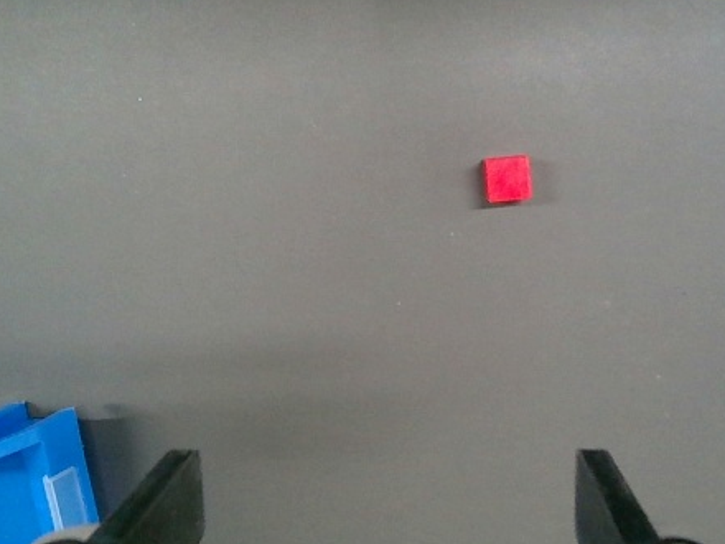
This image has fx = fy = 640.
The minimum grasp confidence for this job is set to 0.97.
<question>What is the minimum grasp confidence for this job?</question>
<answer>0.97</answer>
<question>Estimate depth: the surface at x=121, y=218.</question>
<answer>60.2 cm</answer>
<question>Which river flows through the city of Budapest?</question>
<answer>The Danube flows through Budapest.</answer>
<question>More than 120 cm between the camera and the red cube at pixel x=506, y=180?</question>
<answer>no</answer>
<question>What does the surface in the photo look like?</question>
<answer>A plain grey flat surface</answer>
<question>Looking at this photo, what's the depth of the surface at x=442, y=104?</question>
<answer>55.1 cm</answer>
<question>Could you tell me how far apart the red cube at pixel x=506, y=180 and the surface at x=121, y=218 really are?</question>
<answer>35.1 cm</answer>
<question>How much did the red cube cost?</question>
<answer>I can't tell the cube's price from a photo.</answer>
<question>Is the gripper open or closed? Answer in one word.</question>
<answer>Open</answer>
